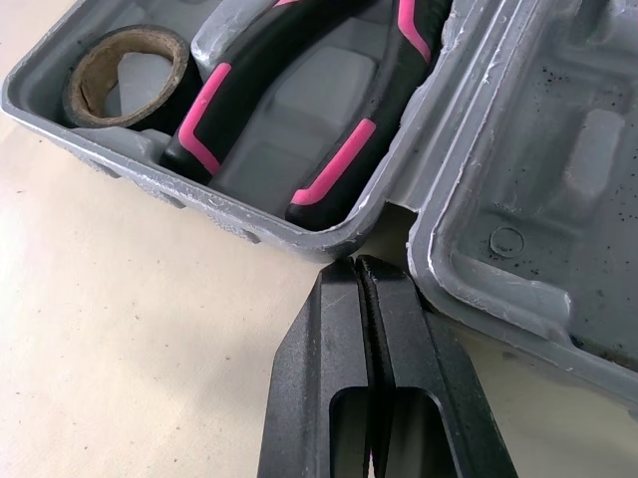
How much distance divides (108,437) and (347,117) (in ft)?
0.343

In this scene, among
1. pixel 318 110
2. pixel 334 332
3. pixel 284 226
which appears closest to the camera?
pixel 334 332

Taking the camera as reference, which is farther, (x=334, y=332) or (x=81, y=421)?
(x=81, y=421)

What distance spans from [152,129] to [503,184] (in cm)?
9.4

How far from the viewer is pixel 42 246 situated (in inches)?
4.86

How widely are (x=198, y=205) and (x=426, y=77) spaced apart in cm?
6.9

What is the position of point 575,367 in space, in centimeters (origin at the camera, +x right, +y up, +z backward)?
(4.6, -2.3, -6.8)

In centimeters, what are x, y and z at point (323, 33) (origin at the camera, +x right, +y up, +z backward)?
(0.2, 6.2, -11.8)

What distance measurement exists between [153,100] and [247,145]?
0.036 m

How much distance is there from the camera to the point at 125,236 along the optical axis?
0.120 metres

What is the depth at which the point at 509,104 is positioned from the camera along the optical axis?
0.089m

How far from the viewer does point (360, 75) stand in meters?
0.110

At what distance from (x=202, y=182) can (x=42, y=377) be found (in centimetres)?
7.1

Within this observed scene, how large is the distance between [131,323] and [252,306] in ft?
0.118

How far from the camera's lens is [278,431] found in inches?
2.14

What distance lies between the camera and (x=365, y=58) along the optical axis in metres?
0.113

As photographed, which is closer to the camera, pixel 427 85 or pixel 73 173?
pixel 427 85

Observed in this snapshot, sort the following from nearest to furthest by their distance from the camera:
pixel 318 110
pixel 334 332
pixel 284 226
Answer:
pixel 334 332, pixel 284 226, pixel 318 110

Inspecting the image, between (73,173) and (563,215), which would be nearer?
(563,215)

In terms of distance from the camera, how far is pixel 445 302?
76 millimetres

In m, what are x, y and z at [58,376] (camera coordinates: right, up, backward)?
(-0.072, -0.039, -0.107)

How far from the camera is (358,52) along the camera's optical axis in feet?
0.376

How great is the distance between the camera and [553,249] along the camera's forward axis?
0.096 meters
